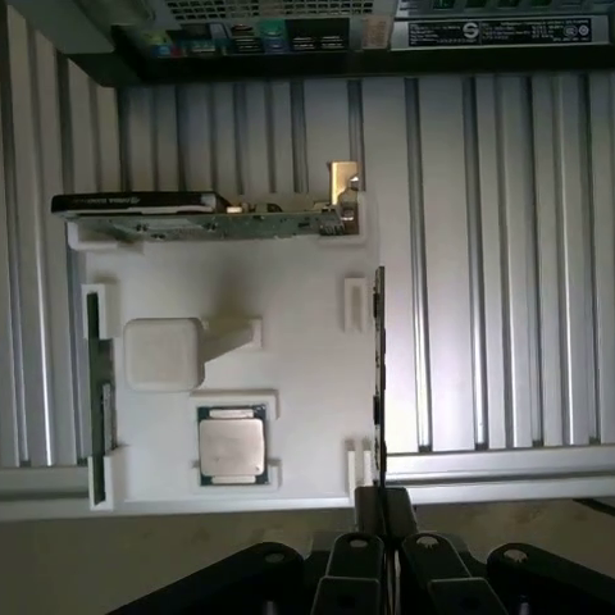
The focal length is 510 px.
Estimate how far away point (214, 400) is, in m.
0.33
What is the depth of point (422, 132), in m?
0.34
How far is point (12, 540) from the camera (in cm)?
116.2
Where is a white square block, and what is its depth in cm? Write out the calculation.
Pixel: (163, 361)
Edges: (126, 355), (200, 355)
Size in pixels = 200 - 126 = 74 px
Physical size: about 2.8 cm
Depth = focal length * physical size / size in pixels = 510 * 2.8 / 74 = 19.3 cm
